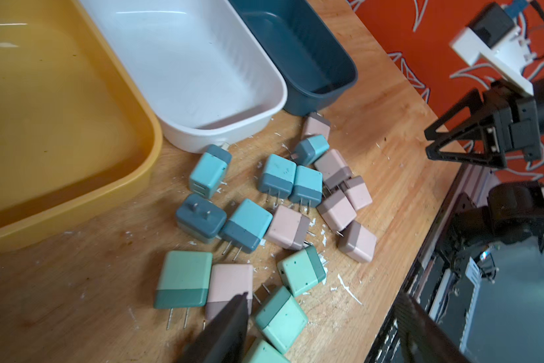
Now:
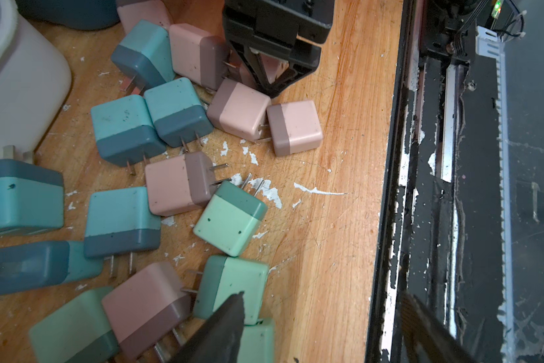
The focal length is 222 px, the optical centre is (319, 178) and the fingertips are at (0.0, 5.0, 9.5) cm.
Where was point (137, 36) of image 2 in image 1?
[317, 141]
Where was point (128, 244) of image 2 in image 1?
[247, 242]
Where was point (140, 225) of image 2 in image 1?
[259, 236]
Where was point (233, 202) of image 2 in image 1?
[312, 263]
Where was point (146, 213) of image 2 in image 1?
[264, 231]
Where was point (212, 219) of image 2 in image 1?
[296, 263]
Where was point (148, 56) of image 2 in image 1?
[315, 153]
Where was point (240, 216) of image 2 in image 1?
[311, 273]
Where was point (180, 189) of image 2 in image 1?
[290, 232]
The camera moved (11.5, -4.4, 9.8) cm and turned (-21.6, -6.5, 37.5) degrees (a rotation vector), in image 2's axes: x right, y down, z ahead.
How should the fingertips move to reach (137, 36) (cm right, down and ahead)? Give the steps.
Match in image 1: (317, 141)
Lens distortion: small
Corrected for the turn = (317, 141) rotated by (21.6, 6.5, -37.5) degrees = (288, 53)
Disparity in x = 288 - 137 = 151 px
Pixels from centre = 288 - 319 = -31 px
Depth = (focal length * move right - pixels from centre * move ahead) / disparity = (222 * 11.5 - (-31) * 9.8) / 151 = (2553 - (-303.8)) / 151 = 2856.8 / 151 = 18.9 cm
Right of the camera ~ -15.6 cm
Down from the camera ~ -11.4 cm
From the fingertips = (right, down, depth) - fingertips = (-15.6, -11.4, 18.9) - (0.0, 5.0, 9.5) = (-15.6, -16.4, 9.4) cm
Between the fingers? no
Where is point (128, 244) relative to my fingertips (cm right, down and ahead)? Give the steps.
Match in image 1: (247, 242)
Lens distortion: small
Corrected for the turn = (247, 242) rotated by (21.6, 6.5, -37.5) degrees = (300, 182)
Disparity in x = 300 - 128 = 172 px
Pixels from centre = 300 - 319 = -19 px
Depth = (focal length * move right - pixels from centre * move ahead) / disparity = (222 * 11.5 - (-19) * 9.8) / 172 = (2553 - (-186.2)) / 172 = 2739.2 / 172 = 15.9 cm
Right of the camera ~ -13.7 cm
Down from the camera ~ 4.4 cm
From the fingertips = (right, down, depth) - fingertips = (-13.7, 4.4, 15.9) - (0.0, 5.0, 9.5) = (-13.7, -0.6, 6.4) cm
Between the fingers? no
